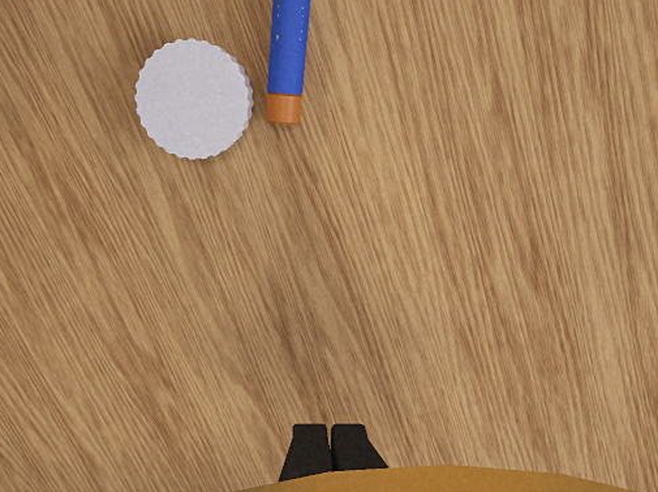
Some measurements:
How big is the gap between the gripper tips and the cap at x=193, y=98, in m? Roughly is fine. 0.16 meters
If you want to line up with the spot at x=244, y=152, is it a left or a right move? left
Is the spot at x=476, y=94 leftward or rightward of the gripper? right
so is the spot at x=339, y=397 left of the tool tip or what nope
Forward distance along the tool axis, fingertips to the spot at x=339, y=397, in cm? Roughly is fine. 17 centimeters
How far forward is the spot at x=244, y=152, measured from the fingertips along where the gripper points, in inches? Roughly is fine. 7 inches
